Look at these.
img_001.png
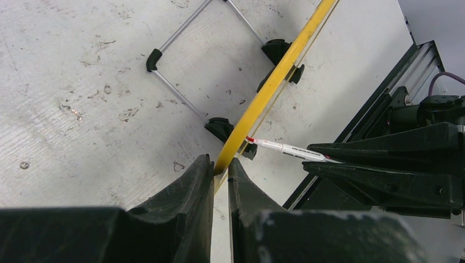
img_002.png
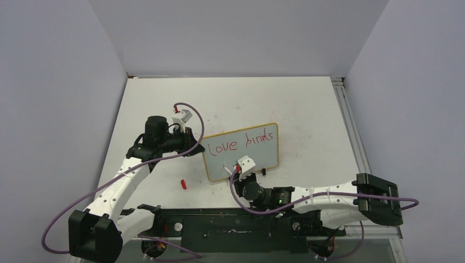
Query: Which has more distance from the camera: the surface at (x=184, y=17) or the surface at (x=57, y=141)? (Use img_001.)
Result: surface at (x=184, y=17)
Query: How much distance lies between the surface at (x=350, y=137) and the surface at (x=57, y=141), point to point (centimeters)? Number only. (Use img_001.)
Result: 44.5
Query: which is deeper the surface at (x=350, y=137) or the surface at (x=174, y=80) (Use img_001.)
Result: surface at (x=350, y=137)
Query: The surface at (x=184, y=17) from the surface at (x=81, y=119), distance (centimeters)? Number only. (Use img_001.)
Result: 16.8
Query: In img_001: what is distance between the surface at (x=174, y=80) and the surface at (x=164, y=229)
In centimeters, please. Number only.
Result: 27.6
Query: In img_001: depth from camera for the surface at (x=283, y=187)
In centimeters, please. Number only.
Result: 38.4
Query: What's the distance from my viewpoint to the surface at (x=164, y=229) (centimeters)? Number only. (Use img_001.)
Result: 4.5
